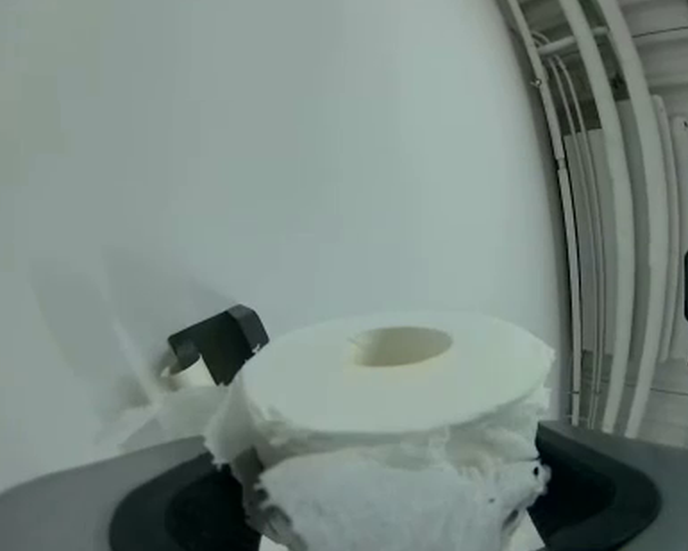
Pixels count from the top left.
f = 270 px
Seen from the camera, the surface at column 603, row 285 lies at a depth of 106 cm.
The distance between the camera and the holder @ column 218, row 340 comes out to 32 cm.
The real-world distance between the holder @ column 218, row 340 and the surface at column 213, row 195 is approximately 19 cm.
